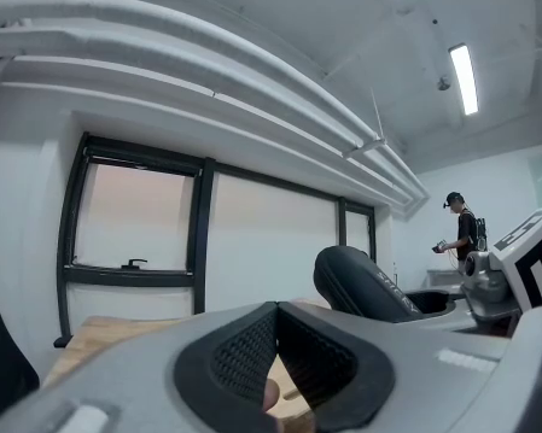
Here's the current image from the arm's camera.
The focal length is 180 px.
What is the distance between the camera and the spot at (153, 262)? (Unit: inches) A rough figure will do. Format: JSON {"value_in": 44}
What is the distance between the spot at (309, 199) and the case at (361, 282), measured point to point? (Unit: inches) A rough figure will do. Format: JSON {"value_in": 76}
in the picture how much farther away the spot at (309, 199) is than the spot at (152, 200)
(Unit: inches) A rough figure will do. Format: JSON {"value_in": 34}
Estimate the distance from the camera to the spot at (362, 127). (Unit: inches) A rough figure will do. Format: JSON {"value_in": 47}
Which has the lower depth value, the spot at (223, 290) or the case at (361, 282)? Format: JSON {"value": "case at (361, 282)"}
